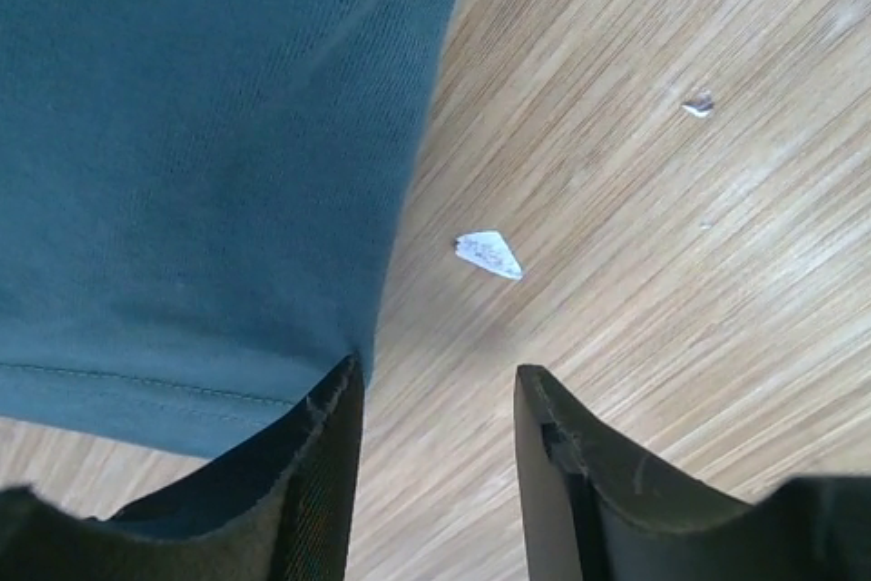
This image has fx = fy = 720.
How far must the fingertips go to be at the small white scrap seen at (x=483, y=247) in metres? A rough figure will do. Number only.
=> 0.03
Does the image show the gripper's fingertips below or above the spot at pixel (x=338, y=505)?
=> above
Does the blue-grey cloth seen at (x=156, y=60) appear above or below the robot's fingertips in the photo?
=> above
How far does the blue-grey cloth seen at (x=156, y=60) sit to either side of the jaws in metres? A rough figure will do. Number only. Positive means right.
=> -0.04
